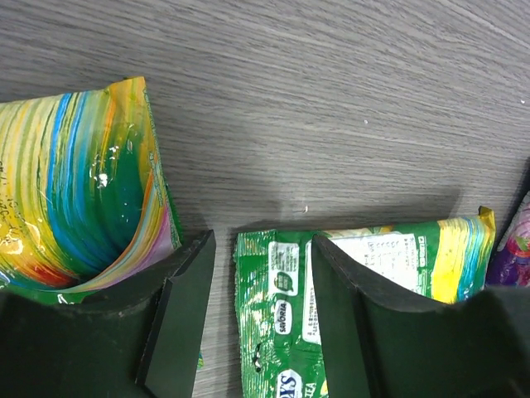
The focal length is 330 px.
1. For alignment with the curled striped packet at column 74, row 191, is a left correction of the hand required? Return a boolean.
true
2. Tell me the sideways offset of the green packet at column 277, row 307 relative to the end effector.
0.3 inches right
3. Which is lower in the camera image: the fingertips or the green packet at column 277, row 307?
the green packet at column 277, row 307
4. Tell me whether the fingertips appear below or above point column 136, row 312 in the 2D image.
above
